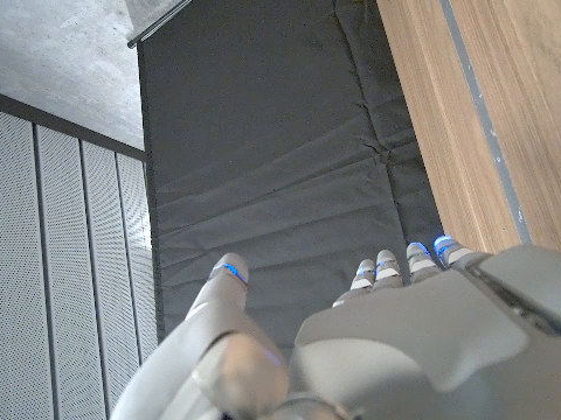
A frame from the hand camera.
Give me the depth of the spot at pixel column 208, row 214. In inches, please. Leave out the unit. 33.0
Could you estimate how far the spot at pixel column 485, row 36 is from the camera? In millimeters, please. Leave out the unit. 198
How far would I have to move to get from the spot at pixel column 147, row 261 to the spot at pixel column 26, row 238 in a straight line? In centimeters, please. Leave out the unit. 60.5
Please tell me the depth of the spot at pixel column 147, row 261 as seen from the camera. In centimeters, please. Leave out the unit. 179.5
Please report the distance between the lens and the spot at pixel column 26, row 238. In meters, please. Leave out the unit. 1.278
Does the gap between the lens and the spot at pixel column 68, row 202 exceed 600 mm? Yep
